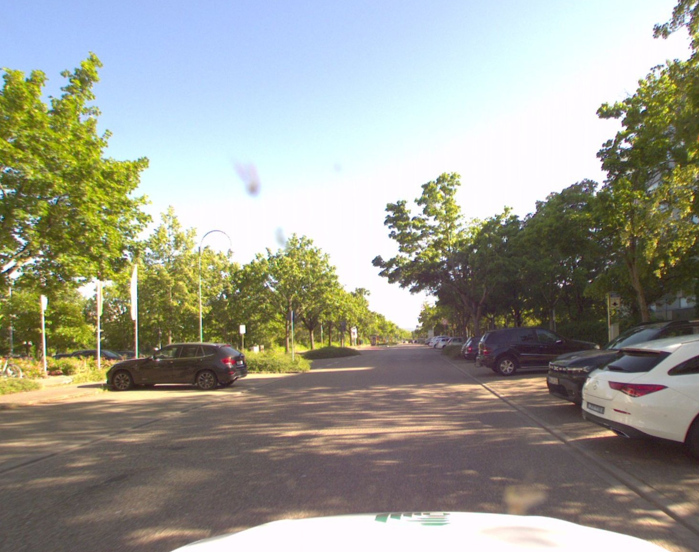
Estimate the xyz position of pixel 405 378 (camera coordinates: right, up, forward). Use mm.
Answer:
(2069, -3734, 16643)

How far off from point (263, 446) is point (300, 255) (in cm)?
4223

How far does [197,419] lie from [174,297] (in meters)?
25.1

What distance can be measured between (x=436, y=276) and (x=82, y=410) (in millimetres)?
24883

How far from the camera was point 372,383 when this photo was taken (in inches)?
596

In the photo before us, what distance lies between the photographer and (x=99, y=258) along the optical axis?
1436 cm

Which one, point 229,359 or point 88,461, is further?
point 229,359

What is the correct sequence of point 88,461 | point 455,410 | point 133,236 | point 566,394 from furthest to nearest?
point 133,236
point 455,410
point 566,394
point 88,461

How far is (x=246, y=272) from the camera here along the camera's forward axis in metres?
43.1

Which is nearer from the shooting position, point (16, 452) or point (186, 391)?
point (16, 452)

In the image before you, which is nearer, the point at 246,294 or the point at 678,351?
the point at 678,351

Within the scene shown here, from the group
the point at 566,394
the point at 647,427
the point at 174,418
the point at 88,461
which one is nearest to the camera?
the point at 647,427

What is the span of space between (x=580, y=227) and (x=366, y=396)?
10013 millimetres

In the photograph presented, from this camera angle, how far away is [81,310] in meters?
24.7

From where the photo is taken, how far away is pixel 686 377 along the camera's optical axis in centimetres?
469

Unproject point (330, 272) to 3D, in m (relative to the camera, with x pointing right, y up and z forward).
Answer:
(-1.59, 0.19, 43.60)

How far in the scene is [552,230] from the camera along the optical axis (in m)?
16.9

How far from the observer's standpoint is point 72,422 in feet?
31.7

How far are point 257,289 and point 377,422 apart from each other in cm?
3446

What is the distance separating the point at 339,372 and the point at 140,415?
10.9 meters

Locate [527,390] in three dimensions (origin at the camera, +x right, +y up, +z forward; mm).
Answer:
(4677, -2951, 11456)

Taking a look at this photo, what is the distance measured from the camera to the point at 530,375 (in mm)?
15296

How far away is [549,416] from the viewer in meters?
7.76
